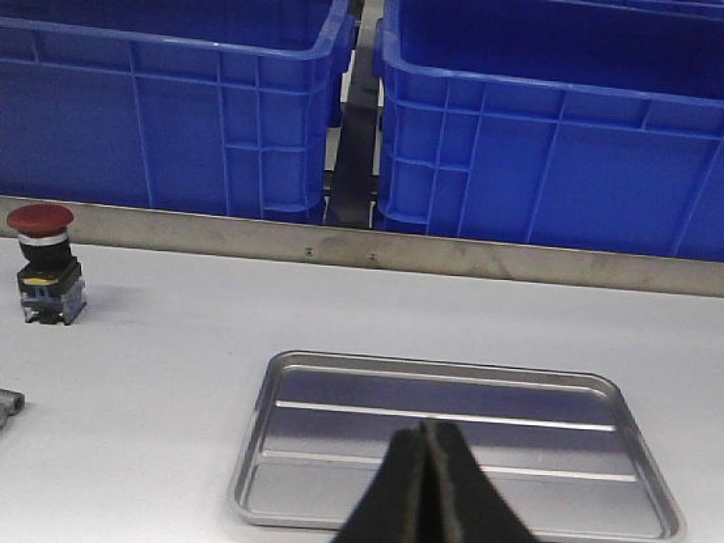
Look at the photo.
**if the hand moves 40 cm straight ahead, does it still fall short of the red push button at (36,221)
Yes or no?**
no

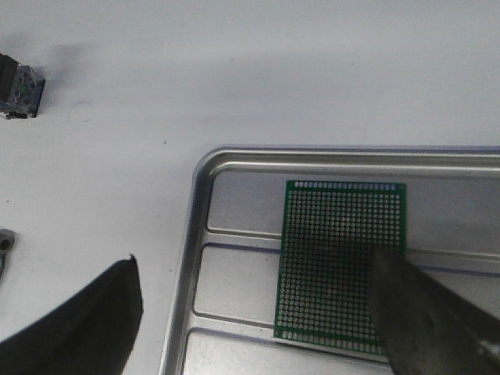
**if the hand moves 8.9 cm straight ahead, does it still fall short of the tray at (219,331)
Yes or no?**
no

